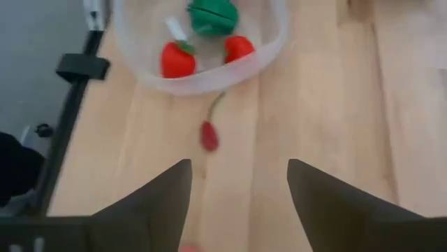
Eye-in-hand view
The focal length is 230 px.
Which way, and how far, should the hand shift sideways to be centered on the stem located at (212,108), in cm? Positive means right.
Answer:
-2.0
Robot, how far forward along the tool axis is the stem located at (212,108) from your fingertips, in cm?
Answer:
13.9
